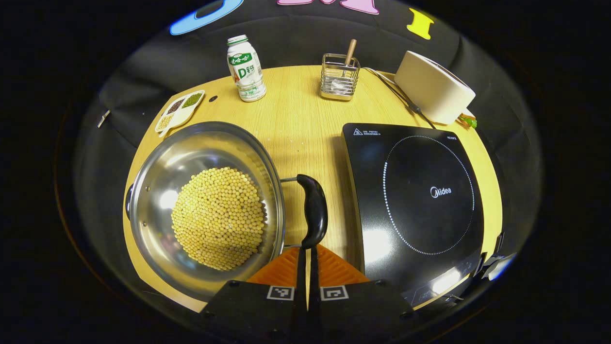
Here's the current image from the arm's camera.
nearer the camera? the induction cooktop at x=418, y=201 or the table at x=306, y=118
the induction cooktop
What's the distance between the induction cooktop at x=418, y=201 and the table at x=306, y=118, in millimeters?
251 mm
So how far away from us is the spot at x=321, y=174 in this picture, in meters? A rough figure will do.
0.24 m
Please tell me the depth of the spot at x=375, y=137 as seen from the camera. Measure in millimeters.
193 mm
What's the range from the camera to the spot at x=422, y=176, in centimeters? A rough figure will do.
16 cm
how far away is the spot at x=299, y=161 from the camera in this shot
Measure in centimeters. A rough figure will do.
25 cm
